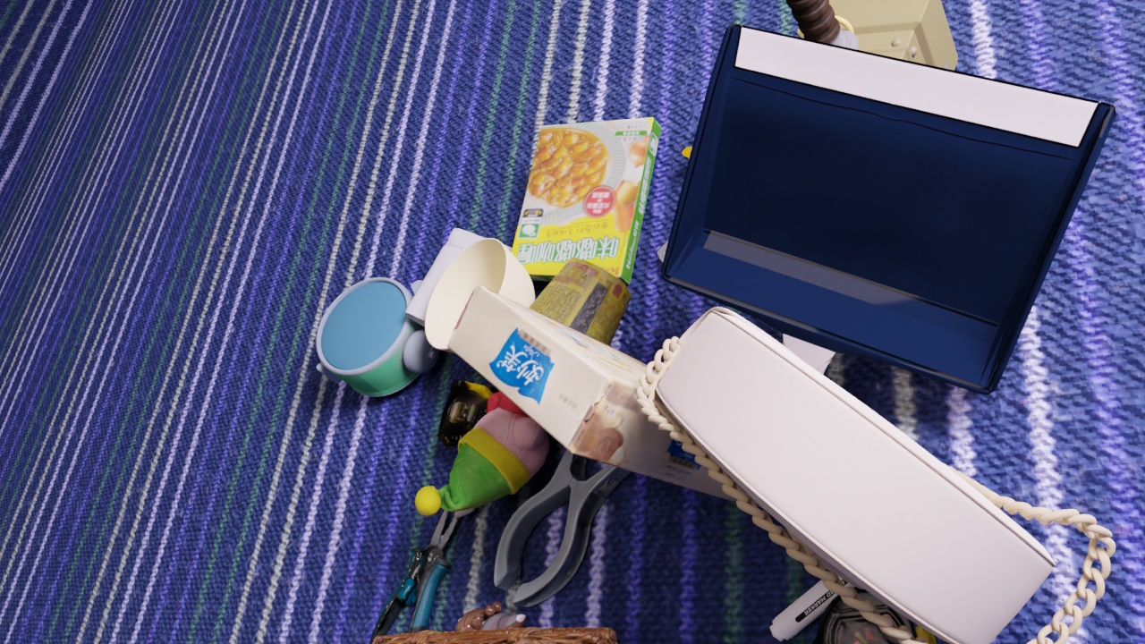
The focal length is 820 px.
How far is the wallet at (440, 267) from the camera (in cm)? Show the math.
Edges: (470, 232), (409, 318)
True size ≈ 11.2 cm
Size in the image = sqrt((470 - 409)^2 + (318 - 232)^2) = 105 px
Depth = focal length * true size / size in the image = 820 * 11.2 / 105 = 87.5 cm
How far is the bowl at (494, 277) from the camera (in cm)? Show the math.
Edges: (423, 325), (527, 271)
True size ≈ 11.3 cm
Size in the image = sqrt((527 - 423)^2 + (325 - 271)^2) = 117 px
Depth = focal length * true size / size in the image = 820 * 11.3 / 117 = 79.2 cm
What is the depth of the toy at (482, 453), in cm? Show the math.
Edges: (506, 396), (422, 515)
True size ≈ 12.8 cm
Size in the image = sqrt((506 - 422)^2 + (515 - 396)^2) = 146 px
Depth = focal length * true size / size in the image = 820 * 12.8 / 146 = 71.9 cm
